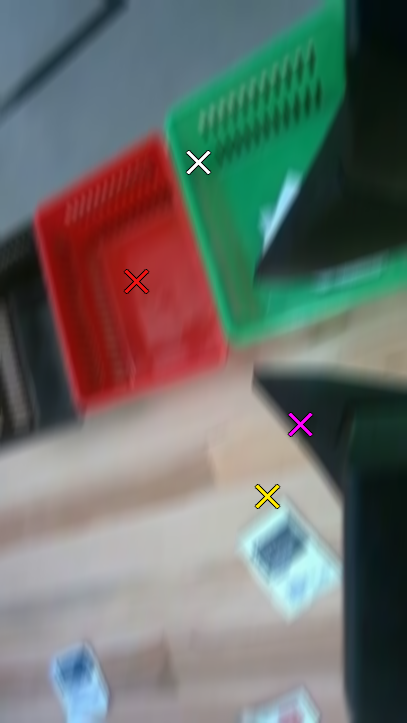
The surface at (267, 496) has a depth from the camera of 25.2 cm.
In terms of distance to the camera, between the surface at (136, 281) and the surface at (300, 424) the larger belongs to the surface at (136, 281).
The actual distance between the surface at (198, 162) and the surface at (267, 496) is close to 23.3 cm.
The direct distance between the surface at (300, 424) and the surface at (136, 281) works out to 24.6 cm.
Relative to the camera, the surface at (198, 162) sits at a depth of 24.8 cm.
